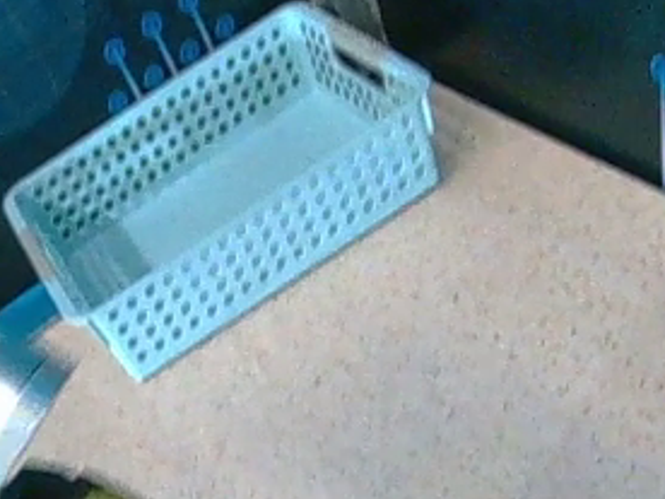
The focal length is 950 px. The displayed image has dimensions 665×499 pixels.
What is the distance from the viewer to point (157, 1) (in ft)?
2.535

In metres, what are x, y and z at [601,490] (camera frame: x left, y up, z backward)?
(-0.140, -0.128, -0.515)

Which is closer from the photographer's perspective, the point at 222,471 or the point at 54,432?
the point at 222,471

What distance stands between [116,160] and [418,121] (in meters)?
0.263

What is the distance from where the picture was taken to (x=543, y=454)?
54.0 centimetres

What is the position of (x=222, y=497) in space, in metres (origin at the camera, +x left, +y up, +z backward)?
(0.068, -0.155, -0.578)

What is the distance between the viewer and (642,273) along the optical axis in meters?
0.614

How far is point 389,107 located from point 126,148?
0.219m

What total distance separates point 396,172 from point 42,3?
0.966 ft

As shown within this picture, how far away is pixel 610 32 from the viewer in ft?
2.058

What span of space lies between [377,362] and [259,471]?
0.345ft

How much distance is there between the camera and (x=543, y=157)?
0.713m

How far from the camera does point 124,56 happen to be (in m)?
0.776

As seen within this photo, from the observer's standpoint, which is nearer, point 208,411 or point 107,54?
point 208,411

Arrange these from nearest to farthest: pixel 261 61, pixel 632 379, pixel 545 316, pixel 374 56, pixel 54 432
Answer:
pixel 632 379 < pixel 545 316 < pixel 54 432 < pixel 374 56 < pixel 261 61

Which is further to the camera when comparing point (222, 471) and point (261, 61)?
point (261, 61)

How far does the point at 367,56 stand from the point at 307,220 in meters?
0.142

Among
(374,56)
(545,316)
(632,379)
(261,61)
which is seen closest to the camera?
(632,379)

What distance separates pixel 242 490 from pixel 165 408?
0.100 meters

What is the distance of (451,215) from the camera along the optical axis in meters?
0.700

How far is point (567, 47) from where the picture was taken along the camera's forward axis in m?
0.669

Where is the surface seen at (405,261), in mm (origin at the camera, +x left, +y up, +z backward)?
(-49, -10, -681)

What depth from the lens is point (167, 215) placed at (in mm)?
802
